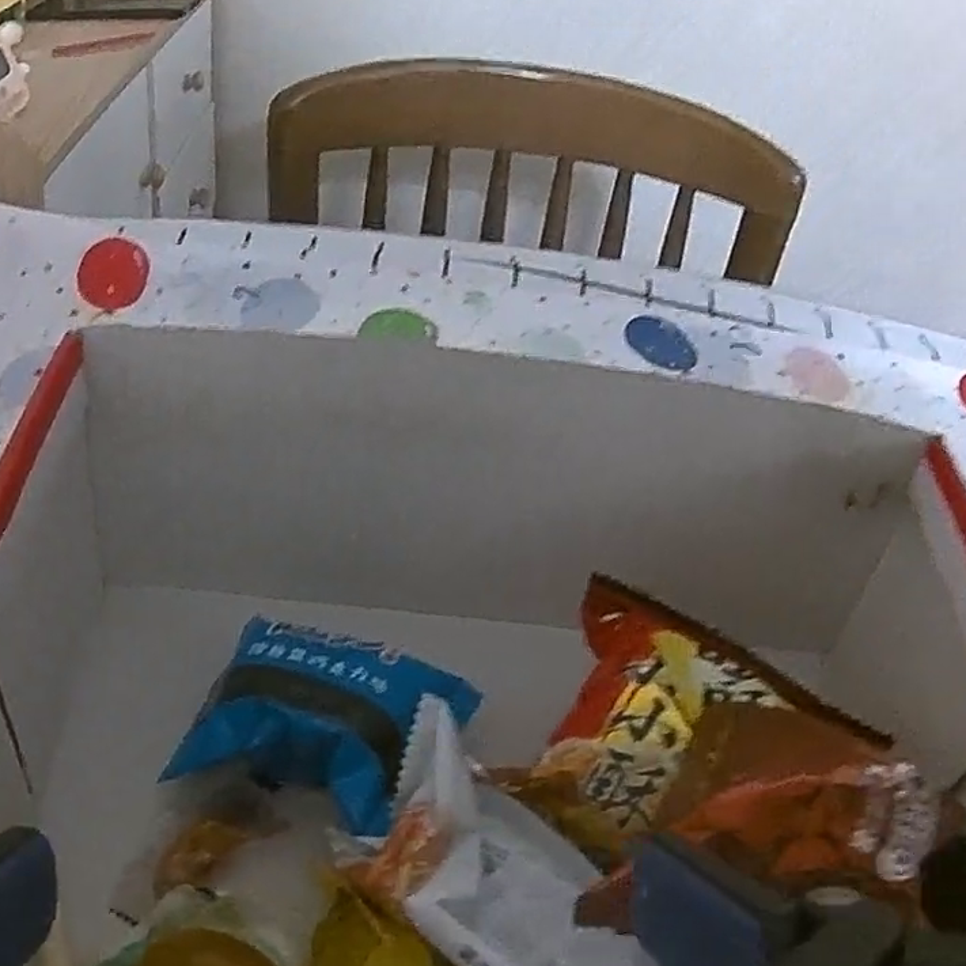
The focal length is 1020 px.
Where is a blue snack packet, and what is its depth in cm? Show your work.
Location: (314, 708)
Edge pixels: (307, 784), (348, 636)
Span in the image = √((348 - 307)² + (784 - 636)²) = 154 px
Actual span ≈ 4.5 cm
Depth = focal length · actual span / span in the image = 1020 · 4.5 / 154 = 29.8 cm
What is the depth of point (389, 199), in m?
0.825
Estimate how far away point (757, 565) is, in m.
0.323
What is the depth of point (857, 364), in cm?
50.3
